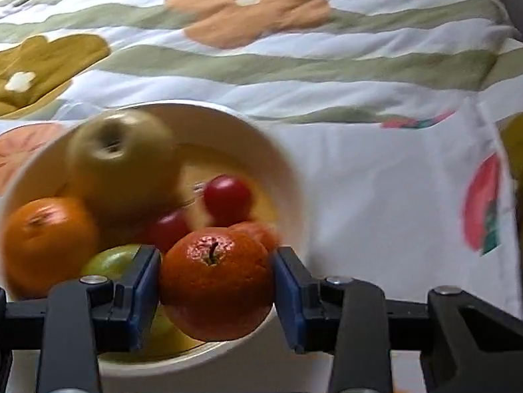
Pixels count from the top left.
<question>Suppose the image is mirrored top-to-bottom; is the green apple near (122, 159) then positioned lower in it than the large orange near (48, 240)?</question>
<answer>Yes.</answer>
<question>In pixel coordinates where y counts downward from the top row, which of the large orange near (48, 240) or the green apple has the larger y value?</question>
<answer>The large orange.</answer>
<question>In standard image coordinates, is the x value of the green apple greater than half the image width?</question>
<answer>No.</answer>
